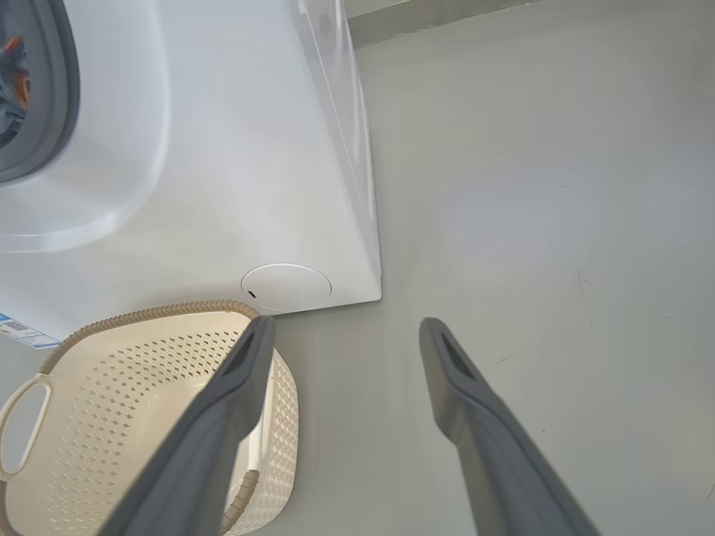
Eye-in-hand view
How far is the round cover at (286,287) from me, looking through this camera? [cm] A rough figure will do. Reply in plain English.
From where the picture was taken, the round cover at (286,287) is about 42 cm away.
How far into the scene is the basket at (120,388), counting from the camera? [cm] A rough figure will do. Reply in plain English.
From where the picture was taken, the basket at (120,388) is about 42 cm away.
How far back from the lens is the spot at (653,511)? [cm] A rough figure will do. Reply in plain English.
In camera coordinates, the spot at (653,511) has a depth of 29 cm.
